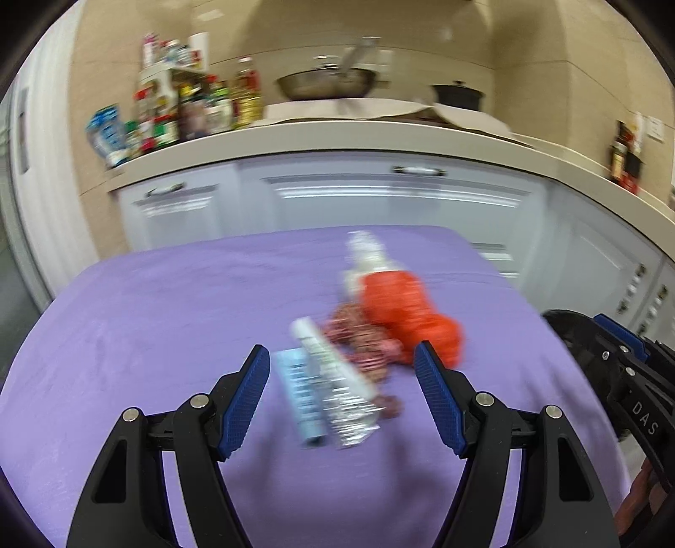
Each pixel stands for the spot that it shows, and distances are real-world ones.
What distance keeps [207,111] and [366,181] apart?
1.571ft

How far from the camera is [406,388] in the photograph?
0.18m

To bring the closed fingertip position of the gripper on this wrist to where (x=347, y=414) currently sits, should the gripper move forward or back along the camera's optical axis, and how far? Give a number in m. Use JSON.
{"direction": "forward", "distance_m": 0.025}

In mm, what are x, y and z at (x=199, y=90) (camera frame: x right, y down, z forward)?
(-377, -513, 467)

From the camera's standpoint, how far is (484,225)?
1.935 feet

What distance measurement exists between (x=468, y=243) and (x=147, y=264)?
534 millimetres

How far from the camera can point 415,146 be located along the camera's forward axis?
0.47m

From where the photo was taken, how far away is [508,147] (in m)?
0.45

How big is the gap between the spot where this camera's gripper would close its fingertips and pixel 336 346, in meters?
0.07

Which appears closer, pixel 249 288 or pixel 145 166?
pixel 249 288

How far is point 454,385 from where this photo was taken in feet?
0.27

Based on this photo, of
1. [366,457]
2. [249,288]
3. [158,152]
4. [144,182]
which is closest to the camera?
[366,457]

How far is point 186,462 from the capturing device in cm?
4.5

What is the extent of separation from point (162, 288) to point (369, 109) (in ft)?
1.82

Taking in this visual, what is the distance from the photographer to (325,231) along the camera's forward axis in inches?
16.02

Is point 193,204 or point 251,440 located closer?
point 251,440

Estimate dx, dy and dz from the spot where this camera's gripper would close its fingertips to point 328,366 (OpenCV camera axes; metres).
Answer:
(-0.010, 0.027, 0.052)

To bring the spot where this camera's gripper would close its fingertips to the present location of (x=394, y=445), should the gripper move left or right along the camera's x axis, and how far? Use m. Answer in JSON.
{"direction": "right", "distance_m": 0.036}

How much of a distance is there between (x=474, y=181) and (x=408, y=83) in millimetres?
653

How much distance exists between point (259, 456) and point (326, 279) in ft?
0.68

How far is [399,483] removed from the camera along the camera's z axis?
4.83 inches

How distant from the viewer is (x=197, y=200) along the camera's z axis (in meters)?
0.53

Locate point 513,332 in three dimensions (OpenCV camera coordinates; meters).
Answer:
(0.176, 0.050, 0.218)

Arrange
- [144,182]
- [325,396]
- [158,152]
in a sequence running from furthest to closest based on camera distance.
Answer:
[144,182]
[158,152]
[325,396]

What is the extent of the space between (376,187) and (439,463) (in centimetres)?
52.7

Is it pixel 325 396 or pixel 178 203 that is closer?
pixel 325 396

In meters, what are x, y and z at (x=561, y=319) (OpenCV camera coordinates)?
(0.406, 0.067, 0.344)
